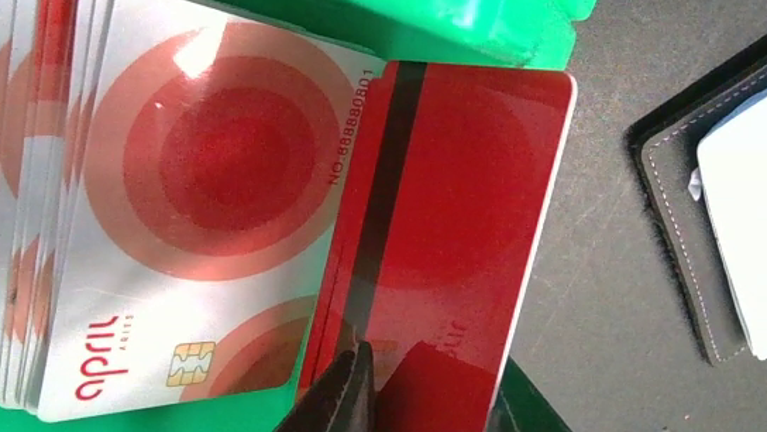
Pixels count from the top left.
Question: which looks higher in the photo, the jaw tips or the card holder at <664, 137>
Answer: the card holder at <664, 137>

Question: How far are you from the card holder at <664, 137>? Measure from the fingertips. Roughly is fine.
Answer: 10 cm

